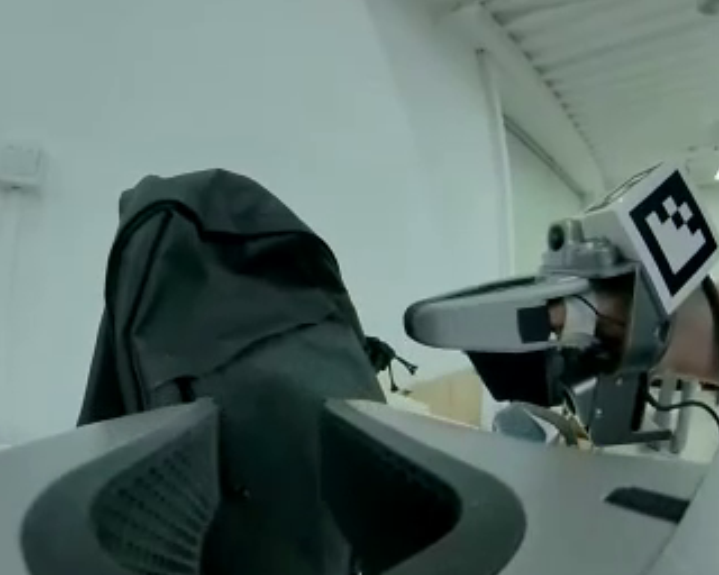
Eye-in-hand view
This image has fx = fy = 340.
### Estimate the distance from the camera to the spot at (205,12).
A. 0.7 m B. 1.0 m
A. 0.7 m

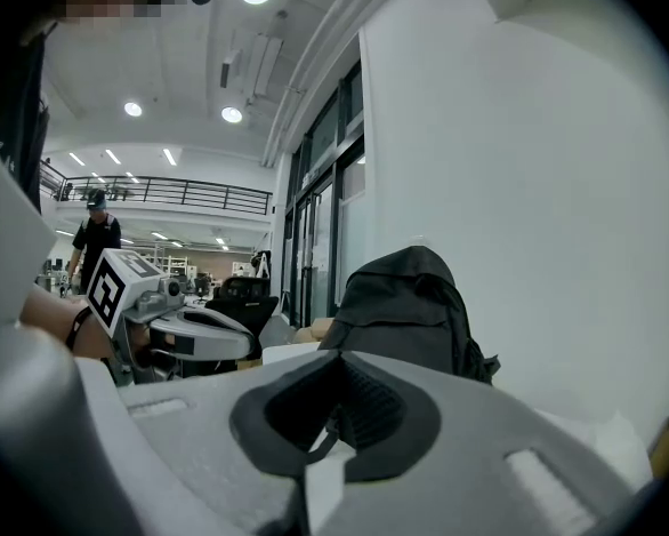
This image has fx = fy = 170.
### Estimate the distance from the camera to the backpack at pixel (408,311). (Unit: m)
0.3 m

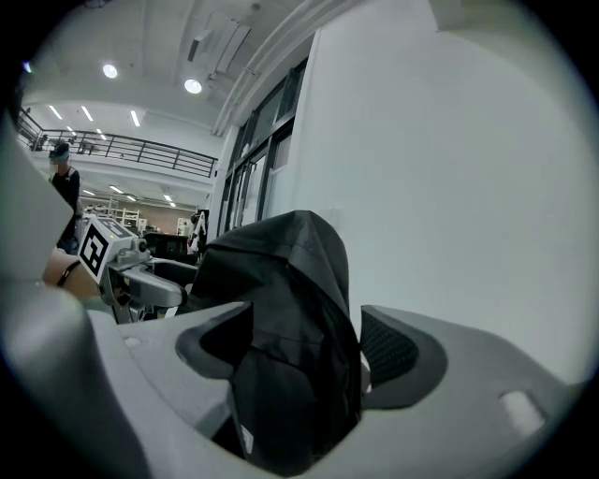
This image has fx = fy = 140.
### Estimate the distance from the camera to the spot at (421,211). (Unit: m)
0.4 m

